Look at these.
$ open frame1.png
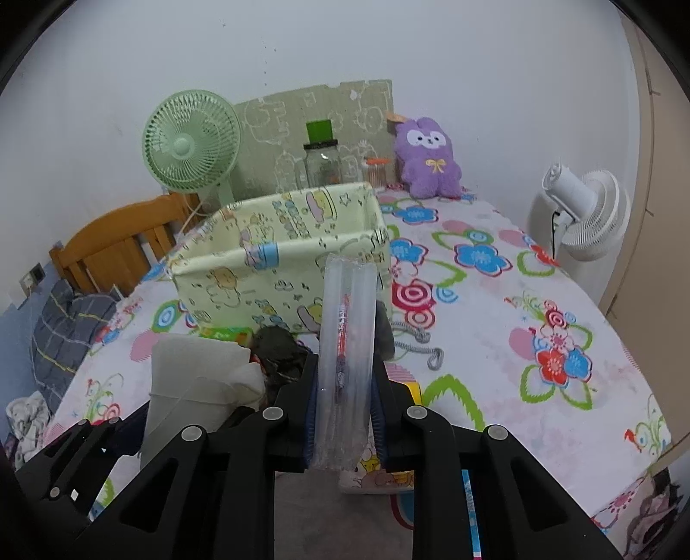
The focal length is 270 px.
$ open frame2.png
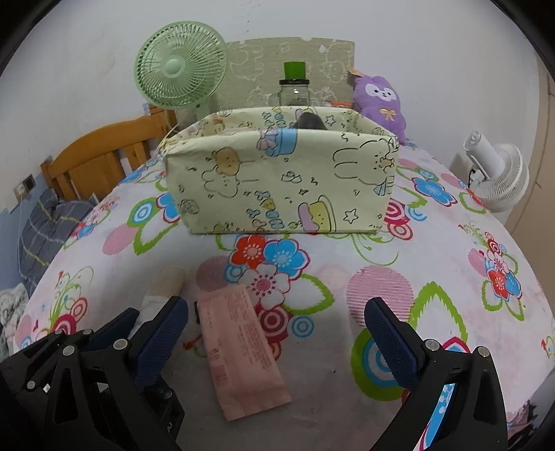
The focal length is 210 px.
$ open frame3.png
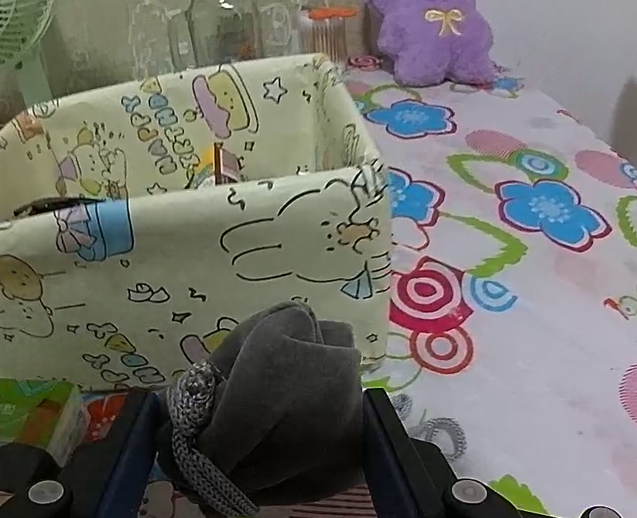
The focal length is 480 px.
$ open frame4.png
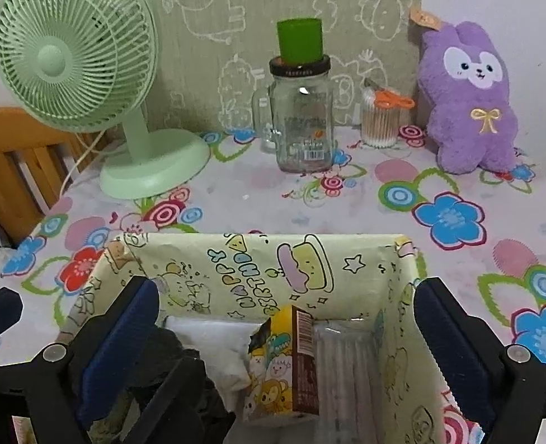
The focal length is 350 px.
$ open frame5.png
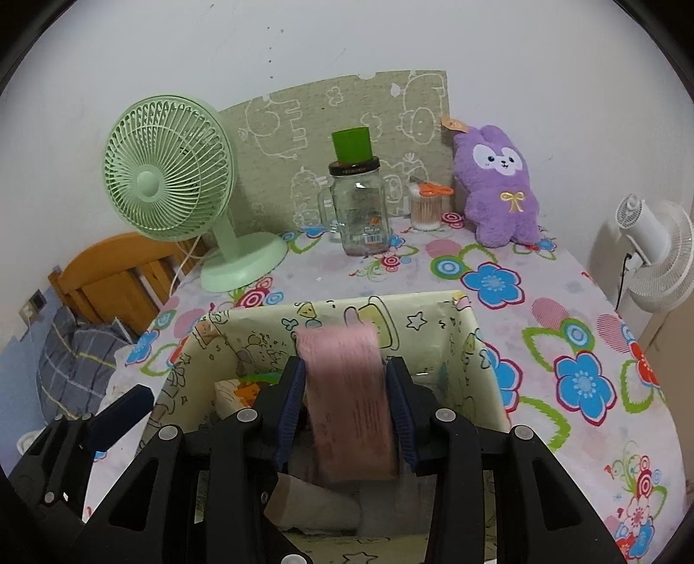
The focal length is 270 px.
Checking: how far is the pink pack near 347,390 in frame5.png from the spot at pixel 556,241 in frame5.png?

45.7 cm or so.

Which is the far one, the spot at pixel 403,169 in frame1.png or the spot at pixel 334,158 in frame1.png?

I'd go with the spot at pixel 403,169 in frame1.png.

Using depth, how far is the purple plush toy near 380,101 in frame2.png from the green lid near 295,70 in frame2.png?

Roughly 22.6 cm.

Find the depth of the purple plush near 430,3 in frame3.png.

Somewhere near 46.1 cm.

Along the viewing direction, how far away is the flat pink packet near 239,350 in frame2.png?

I'd say 11.5 cm.

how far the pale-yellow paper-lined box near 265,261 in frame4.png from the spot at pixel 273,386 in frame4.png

I'd say 7.8 cm.

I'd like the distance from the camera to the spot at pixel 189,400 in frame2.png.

Somewhere near 9.6 cm.

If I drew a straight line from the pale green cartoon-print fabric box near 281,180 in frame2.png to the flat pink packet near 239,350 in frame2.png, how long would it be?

Somewhere around 12.5 cm.

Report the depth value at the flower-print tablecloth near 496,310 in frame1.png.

The camera is 24.0 cm from the flower-print tablecloth near 496,310 in frame1.png.

